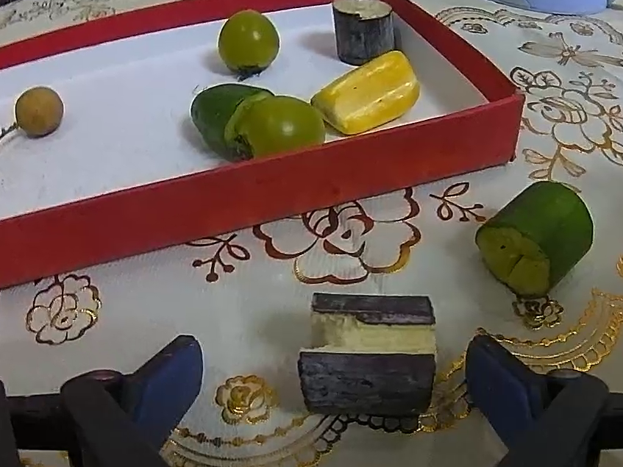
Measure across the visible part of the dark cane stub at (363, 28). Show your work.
True span ≈ 3.5 cm
Edge pixels: (334, 32), (394, 25)
Apparent span = sqrt((394 - 334)^2 + (32 - 25)^2) = 60 px
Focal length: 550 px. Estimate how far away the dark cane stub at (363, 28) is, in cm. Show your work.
Distance from the camera = focal length * true span / apparent span = 550 * 3.5 / 60 = 32.1 cm
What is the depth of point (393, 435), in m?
0.148
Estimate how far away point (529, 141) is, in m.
0.258
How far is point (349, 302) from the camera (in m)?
0.149
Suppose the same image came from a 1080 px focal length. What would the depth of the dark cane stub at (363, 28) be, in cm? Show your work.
Distance from the camera = focal length * true span / apparent span = 1080 * 3.5 / 60 = 63.0 cm
